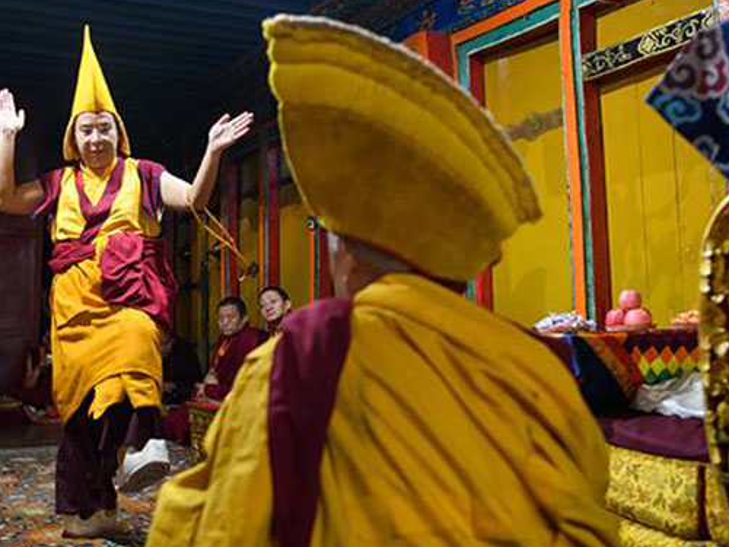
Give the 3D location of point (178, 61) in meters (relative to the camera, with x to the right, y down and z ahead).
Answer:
(-1.88, -2.14, 8.28)

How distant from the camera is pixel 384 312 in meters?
1.24

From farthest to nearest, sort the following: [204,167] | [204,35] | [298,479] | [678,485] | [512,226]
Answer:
[204,35], [204,167], [678,485], [512,226], [298,479]

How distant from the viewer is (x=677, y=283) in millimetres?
4352

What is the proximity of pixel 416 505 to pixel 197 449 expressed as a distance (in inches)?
199

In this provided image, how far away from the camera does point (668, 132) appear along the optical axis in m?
4.45

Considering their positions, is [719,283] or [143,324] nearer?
[719,283]

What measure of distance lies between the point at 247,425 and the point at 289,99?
490 mm

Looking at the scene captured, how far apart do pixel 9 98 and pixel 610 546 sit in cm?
318

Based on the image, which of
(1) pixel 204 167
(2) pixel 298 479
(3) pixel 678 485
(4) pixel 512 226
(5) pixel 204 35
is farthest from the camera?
(5) pixel 204 35

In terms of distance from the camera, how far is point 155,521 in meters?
1.28

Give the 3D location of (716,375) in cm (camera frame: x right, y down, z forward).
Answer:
(61, 18, 152)

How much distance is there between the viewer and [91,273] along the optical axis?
3.47 m

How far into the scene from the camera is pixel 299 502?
1.17 metres

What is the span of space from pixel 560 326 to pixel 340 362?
3.01 m

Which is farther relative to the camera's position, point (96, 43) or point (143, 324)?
point (96, 43)

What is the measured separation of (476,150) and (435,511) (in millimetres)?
537

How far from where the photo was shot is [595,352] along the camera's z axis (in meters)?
3.63

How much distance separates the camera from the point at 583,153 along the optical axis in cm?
477

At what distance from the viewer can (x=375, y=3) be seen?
6441 mm

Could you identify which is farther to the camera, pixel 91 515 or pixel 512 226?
pixel 91 515

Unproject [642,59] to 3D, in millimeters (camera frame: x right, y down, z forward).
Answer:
(1428, -1108, 4414)

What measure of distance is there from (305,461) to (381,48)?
2.03 ft
